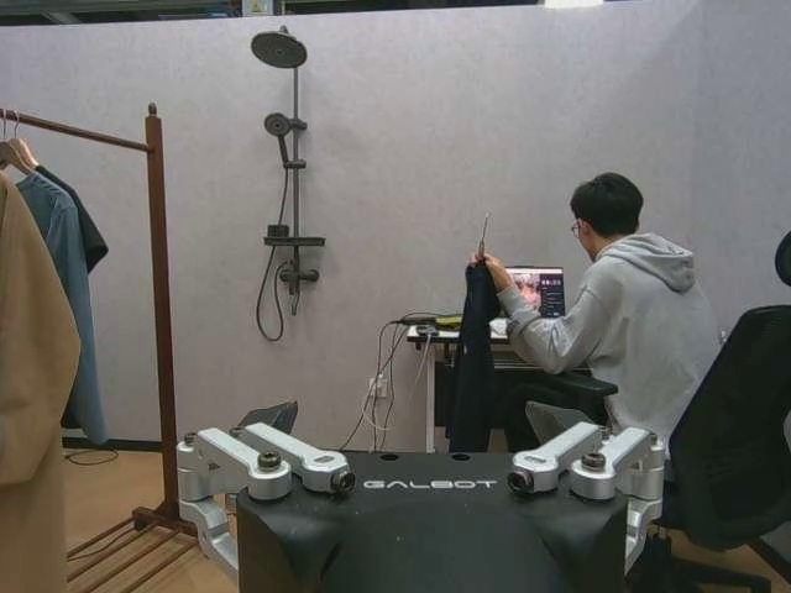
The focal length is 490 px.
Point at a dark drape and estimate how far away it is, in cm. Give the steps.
Position in the image: (472, 358)
Edge pixels: (456, 355), (492, 358)
Span in pixels = sqrt((492 - 456)**2 + (358 - 355)**2) = 36 px
True span ~ 9.6 cm
Depth = focal length * true span / span in pixels = 490 * 9.6 / 36 = 130.7 cm
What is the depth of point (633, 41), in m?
2.145
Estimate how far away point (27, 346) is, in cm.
104.0
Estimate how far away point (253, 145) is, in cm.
236.2
